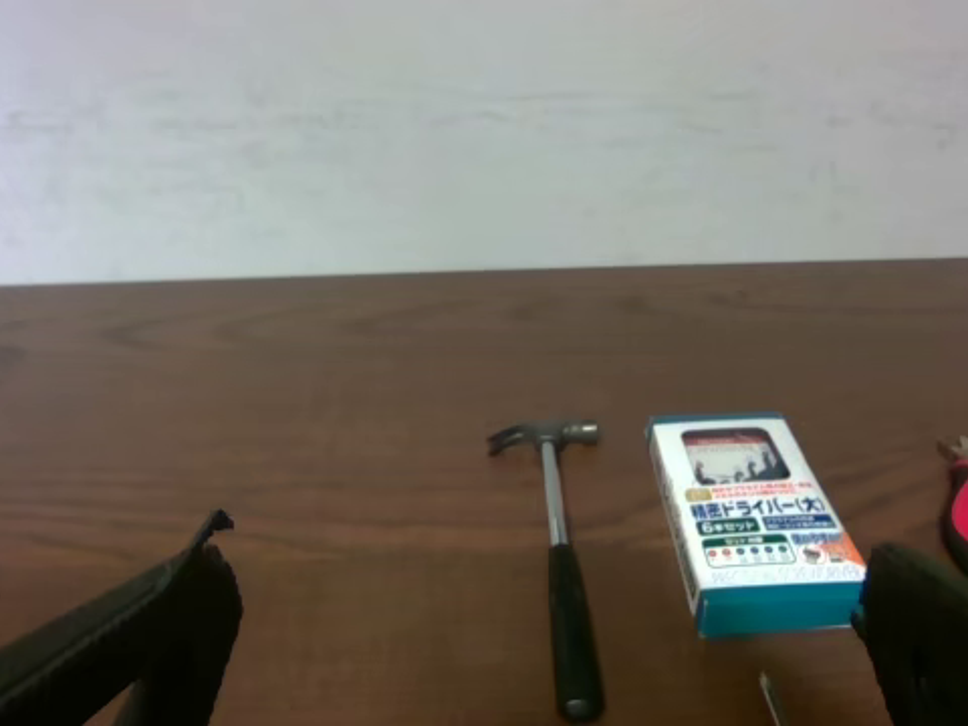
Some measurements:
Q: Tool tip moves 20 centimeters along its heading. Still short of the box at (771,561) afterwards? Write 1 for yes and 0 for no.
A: 0
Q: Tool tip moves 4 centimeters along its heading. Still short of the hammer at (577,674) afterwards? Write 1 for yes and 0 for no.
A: 1
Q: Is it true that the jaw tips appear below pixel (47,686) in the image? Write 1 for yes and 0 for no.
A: 0.
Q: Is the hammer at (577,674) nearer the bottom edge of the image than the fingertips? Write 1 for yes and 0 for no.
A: 1.
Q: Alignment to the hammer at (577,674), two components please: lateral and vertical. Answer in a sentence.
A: Depth aside, aligning with the hammer at (577,674) needs a move of 1.3 centimeters right and 14.6 centimeters down.
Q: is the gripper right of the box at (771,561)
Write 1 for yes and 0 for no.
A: 0
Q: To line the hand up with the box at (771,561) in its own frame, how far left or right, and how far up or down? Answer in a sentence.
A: It's 9.9 centimeters right and 12.7 centimeters down in the gripper's frame.
